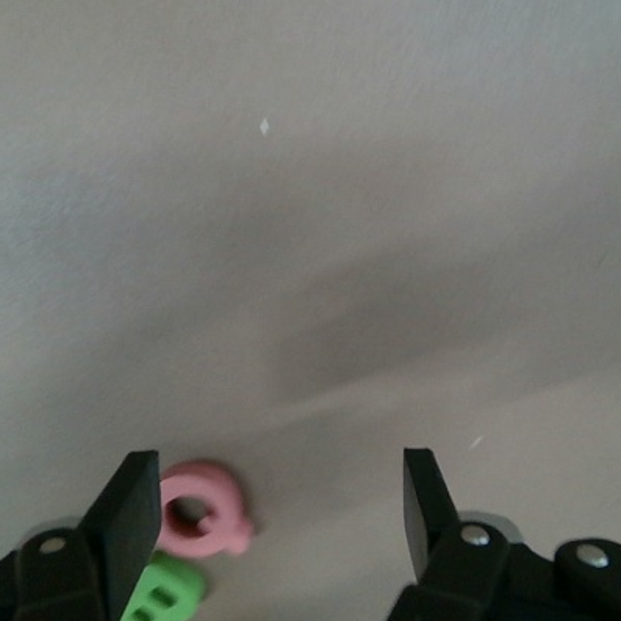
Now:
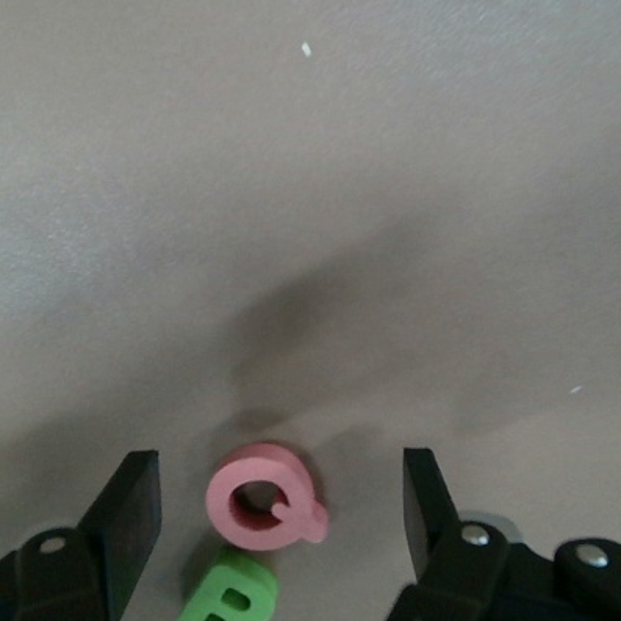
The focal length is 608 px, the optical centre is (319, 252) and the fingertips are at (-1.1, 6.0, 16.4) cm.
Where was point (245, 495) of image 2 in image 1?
[178, 507]
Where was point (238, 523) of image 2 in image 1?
[170, 531]
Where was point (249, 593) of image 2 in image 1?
[174, 593]
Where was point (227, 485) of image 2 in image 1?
[165, 497]
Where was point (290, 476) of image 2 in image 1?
[219, 493]
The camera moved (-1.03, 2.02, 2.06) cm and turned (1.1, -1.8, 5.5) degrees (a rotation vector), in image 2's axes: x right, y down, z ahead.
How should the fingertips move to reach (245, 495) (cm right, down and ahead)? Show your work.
Match in image 1: (178, 507)
Lens distortion: small
With the camera's turn undone = (178, 507) rotated by (-1.1, 1.8, -5.5) degrees = (222, 531)
Disparity in y = 531 − 495 = 36 px
Pixels from centre = 531 − 252 = 279 px
Depth = (focal length × move down − pixels from centre × move ahead) / disparity = (608 × 2.02 − 279 × 2.06) / 36 = (1228.16 − 574.74) / 36 = 653.42 / 36 = 18.2 cm
Right of the camera = (x − centre x) × depth / focal length = (245 − 319) × 18.2 / 608 = -2.2 cm
Down from the camera = (y − centre y) × depth / focal length = (495 − 252) × 18.2 / 608 = 7.3 cm
From the fingertips = (right, down, depth) − fingertips = (-2.2, 7.3, 18.2) − (-1.1, 6.0, 16.4) = (-1.1, 1.3, 1.8) cm
Would closing now pinch that exact spot? no
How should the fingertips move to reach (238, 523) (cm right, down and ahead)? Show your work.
Match in image 1: (170, 531)
Lens distortion: small
With the camera's turn undone = (170, 531) rotated by (-1.1, 1.8, -5.5) degrees = (217, 556)
Disparity in y = 556 − 523 = 33 px
Pixels from centre = 556 − 252 = 304 px
Depth = (focal length × move down − pixels from centre × move ahead) / disparity = (608 × 2.02 − 304 × 2.06) / 33 = (1228.16 − 626.24) / 33 = 601.92 / 33 = 18.2 cm
Right of the camera = (x − centre x) × depth / focal length = (238 − 319) × 18.2 / 608 = -2.4 cm
Down from the camera = (y − centre y) × depth / focal length = (523 − 252) × 18.2 / 608 = 8.1 cm
From the fingertips = (right, down, depth) − fingertips = (-2.4, 8.1, 18.2) − (-1.1, 6.0, 16.4) = (-1.3, 2.1, 1.8) cm
Would closing now pinch that exact spot? no
